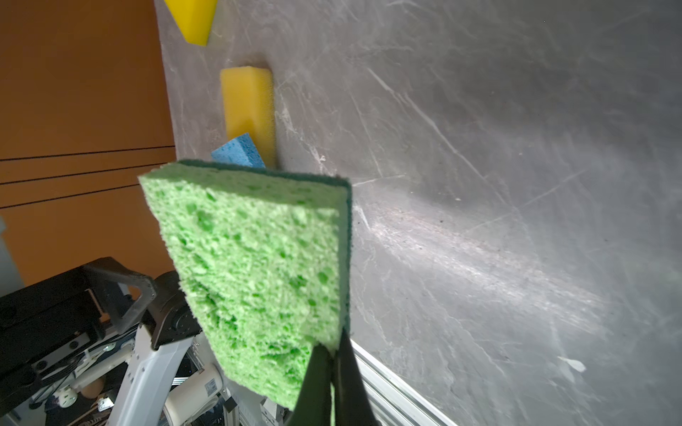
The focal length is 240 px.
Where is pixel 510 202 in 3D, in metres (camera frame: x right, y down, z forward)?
(0.122, -0.003, 0.163)

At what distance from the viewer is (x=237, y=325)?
0.102 metres

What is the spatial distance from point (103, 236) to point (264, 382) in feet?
1.996

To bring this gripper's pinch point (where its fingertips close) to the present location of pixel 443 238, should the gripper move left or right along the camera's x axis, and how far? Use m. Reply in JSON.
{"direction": "right", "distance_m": 0.092}

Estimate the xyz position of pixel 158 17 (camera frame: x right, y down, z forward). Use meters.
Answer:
(-0.298, -0.304, 0.409)

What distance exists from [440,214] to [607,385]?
142 mm

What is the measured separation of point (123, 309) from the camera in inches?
8.68

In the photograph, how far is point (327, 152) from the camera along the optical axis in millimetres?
252

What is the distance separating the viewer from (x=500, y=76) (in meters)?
0.151

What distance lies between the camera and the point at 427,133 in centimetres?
18.6

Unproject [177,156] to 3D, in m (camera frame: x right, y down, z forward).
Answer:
(-0.326, -0.099, 0.502)

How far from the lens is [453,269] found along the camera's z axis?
0.199 m

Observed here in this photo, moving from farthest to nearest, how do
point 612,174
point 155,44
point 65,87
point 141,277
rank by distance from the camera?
point 155,44, point 65,87, point 141,277, point 612,174

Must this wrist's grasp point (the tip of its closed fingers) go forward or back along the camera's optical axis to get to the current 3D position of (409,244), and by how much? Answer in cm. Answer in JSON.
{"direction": "forward", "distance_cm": 12.4}

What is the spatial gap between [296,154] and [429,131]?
153mm

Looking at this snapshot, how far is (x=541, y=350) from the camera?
0.568 feet

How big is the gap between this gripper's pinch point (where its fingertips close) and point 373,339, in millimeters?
210

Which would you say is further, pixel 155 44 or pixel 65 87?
pixel 155 44

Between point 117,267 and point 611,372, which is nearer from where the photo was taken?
point 611,372

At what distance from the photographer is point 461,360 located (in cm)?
21.4

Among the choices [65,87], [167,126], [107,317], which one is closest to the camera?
[107,317]

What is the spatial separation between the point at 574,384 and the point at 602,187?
0.427ft

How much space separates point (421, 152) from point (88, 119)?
584 millimetres

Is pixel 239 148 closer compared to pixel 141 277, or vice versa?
pixel 141 277

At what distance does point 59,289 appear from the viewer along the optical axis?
19.8cm

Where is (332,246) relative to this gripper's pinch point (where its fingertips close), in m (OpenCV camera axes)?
(0.001, -0.040, -0.027)

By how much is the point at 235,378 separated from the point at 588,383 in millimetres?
227
